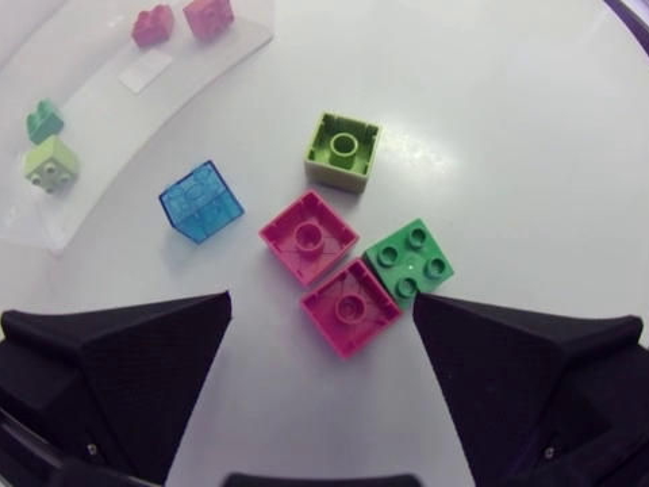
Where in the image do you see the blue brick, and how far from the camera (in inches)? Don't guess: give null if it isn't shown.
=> column 200, row 200, 5 inches
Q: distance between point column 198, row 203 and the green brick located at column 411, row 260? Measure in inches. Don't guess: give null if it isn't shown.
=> 4
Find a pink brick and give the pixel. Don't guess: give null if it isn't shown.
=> column 352, row 307
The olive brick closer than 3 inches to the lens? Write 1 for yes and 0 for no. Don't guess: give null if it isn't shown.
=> 0
